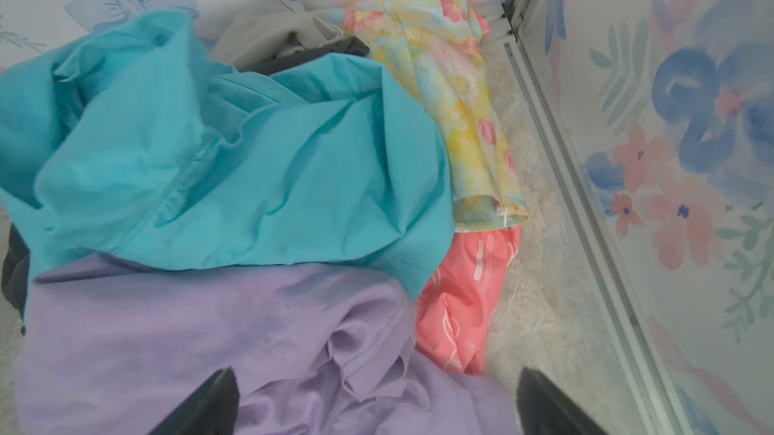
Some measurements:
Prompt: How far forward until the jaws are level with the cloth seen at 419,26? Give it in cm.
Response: About 32.6 cm.

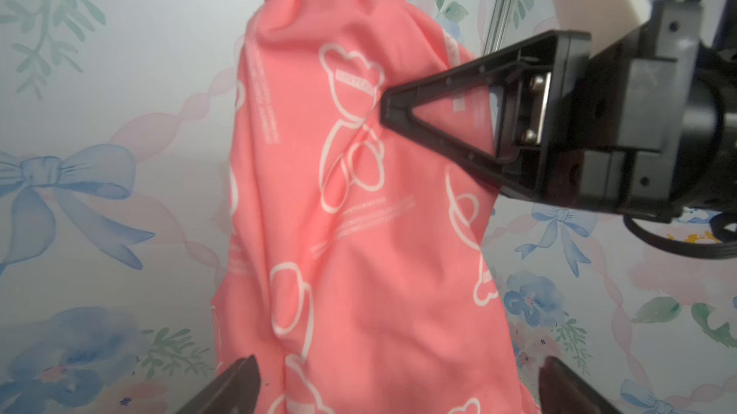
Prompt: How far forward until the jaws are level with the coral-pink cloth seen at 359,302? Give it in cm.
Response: About 3.8 cm.

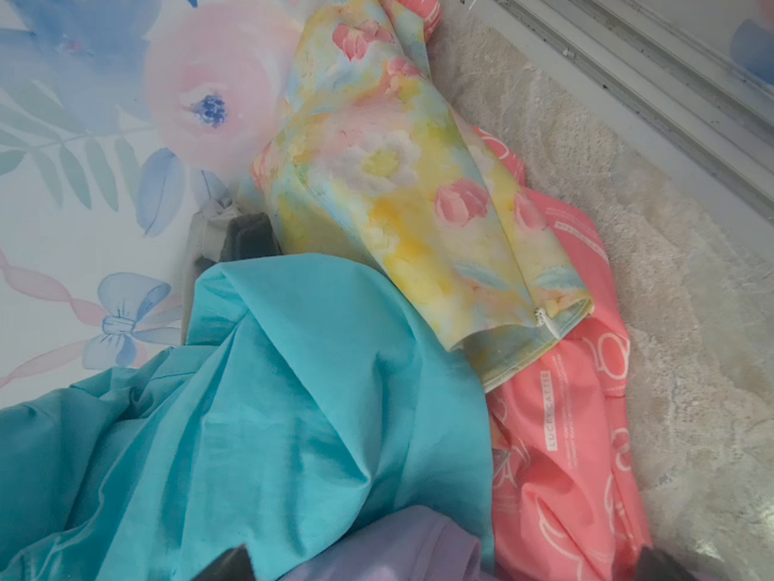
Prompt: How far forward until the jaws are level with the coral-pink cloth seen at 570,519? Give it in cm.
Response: About 8.3 cm.

